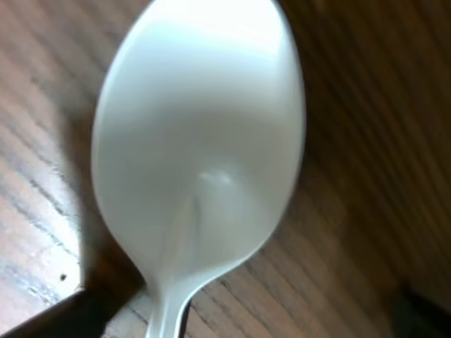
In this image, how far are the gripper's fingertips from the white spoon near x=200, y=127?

53 mm

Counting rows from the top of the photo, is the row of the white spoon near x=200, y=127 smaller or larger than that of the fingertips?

smaller

